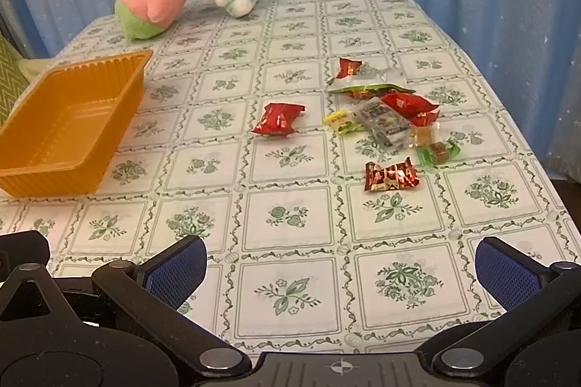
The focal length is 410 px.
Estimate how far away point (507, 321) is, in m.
0.066
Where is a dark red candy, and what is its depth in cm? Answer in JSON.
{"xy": [390, 176], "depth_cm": 40.9}
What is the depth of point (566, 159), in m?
1.337
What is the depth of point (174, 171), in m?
0.453
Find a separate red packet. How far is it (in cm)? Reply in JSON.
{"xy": [279, 118], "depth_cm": 47.3}
